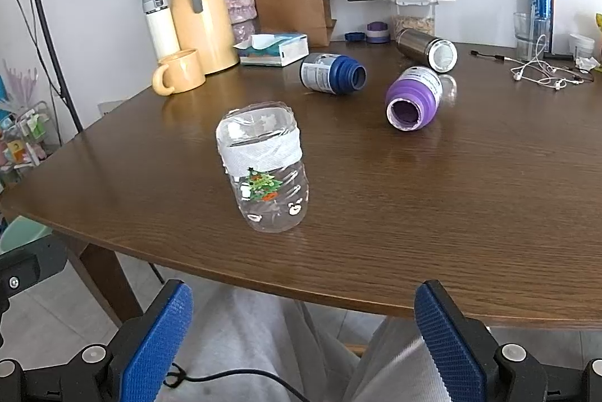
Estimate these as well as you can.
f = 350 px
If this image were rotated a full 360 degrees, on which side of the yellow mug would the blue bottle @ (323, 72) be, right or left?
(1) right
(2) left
1
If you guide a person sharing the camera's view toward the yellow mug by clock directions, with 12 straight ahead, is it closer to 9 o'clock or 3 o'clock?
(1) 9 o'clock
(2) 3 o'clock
1
